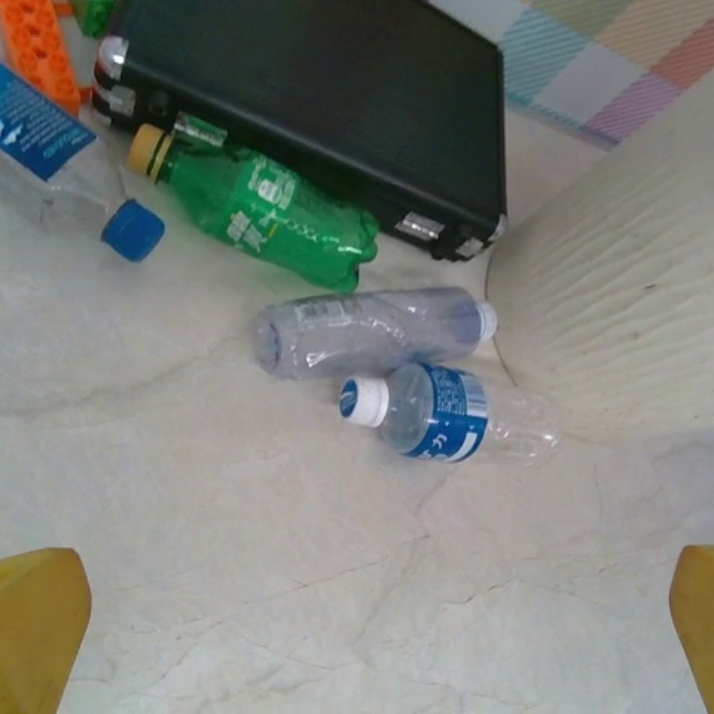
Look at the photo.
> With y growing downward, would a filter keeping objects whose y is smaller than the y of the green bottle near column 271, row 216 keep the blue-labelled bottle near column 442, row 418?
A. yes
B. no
B. no
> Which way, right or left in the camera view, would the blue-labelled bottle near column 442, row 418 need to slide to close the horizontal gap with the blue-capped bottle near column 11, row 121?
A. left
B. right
A. left
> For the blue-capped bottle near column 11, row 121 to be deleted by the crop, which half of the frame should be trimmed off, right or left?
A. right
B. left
B. left
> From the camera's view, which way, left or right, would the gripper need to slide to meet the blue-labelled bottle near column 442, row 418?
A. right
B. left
A. right
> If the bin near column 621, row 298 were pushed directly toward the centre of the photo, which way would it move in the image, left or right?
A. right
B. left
B. left
